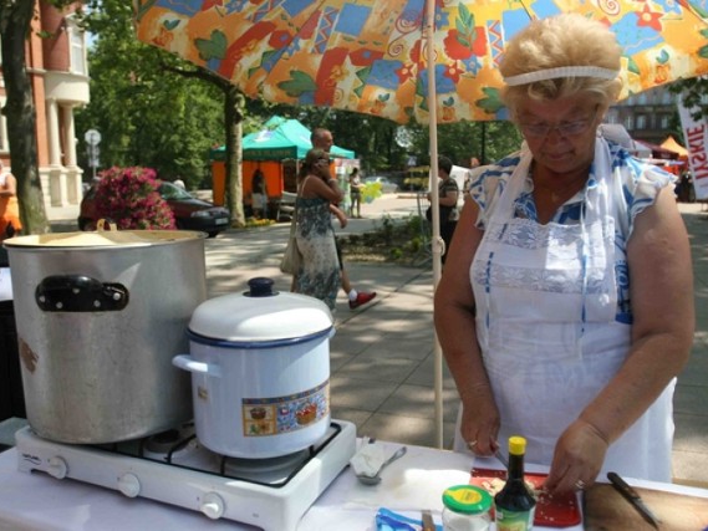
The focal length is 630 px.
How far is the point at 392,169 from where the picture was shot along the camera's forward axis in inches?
2196

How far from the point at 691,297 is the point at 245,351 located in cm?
99

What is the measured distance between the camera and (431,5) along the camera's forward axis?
1.97 m

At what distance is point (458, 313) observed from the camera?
167 cm

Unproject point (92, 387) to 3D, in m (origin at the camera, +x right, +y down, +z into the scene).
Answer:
(-0.54, 0.25, 1.31)

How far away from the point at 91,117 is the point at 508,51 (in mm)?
51642

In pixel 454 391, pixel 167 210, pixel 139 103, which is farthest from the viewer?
pixel 139 103

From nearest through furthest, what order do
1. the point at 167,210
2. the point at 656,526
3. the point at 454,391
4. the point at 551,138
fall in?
the point at 656,526, the point at 551,138, the point at 454,391, the point at 167,210

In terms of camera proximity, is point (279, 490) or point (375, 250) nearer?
point (279, 490)

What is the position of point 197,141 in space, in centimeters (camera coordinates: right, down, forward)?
(-1103, -876, 4476)

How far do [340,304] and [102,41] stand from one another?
44.6ft

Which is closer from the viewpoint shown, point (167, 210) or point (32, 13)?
point (167, 210)

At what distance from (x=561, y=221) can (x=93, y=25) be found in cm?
1472

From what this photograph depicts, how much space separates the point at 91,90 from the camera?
145ft

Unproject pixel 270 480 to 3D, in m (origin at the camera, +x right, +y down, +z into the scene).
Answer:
(-0.17, 0.44, 1.30)

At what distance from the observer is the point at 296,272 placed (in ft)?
18.8

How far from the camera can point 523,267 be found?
58.2 inches

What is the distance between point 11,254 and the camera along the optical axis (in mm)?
1341

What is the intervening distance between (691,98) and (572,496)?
16.6 metres

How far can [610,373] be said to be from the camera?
1.50 meters

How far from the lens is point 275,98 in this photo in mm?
2432

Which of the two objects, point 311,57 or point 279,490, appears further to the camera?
point 311,57

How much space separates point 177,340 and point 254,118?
29314 mm
